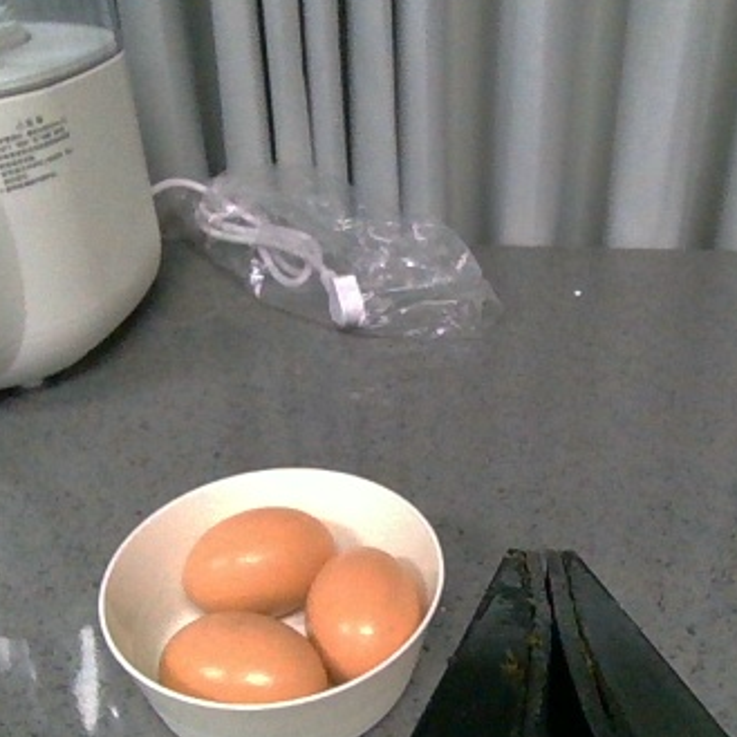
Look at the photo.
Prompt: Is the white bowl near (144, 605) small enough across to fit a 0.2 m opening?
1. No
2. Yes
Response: 2. Yes

